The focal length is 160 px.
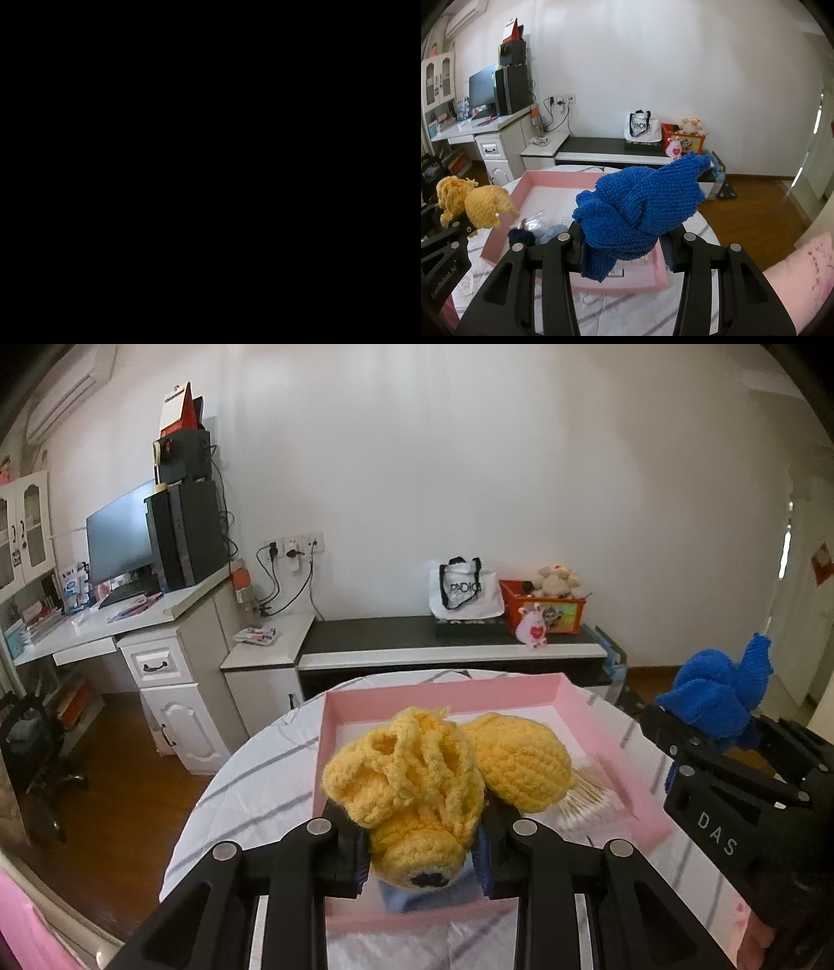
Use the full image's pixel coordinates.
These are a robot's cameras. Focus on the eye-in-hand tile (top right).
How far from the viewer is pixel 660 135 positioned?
3.992 feet

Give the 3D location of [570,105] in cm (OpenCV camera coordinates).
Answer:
(-48.2, -53.4, 126.1)

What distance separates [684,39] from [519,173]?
173.8 centimetres

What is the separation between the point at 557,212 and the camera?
0.30 metres

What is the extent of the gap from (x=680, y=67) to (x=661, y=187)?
1.35m

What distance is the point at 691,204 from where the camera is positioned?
0.229ft

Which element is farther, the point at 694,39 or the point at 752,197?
the point at 752,197

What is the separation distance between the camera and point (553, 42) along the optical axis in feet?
3.09

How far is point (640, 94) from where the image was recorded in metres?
1.21

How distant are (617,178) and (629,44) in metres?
1.31

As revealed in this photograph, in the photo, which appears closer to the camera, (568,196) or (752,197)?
(568,196)

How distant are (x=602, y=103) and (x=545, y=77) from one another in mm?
597

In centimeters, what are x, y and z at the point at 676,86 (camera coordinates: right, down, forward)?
(41.9, -66.5, 114.8)

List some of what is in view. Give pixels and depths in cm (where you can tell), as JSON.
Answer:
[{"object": "blue knitted cloth", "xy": [643, 204], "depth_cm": 7.2}, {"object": "clear bag", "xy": [534, 219]}]

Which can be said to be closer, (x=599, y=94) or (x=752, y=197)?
(x=599, y=94)

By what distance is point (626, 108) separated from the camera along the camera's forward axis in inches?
50.09

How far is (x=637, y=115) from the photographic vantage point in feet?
3.88

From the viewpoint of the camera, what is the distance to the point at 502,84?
0.83 m
